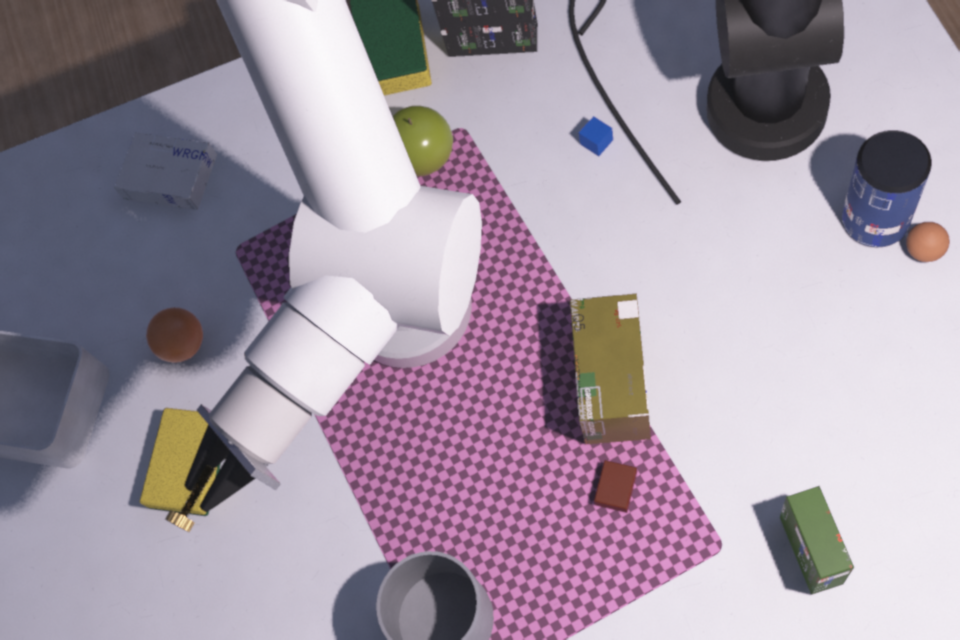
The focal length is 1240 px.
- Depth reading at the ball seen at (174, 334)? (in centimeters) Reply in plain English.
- The estimated depth of the ball seen at (174, 334) from the camera is 125.0 centimeters.
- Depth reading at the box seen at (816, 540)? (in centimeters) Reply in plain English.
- The estimated depth of the box seen at (816, 540) from the camera is 105.3 centimeters.
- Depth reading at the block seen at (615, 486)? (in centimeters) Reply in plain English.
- The estimated depth of the block seen at (615, 486) from the camera is 116.0 centimeters.
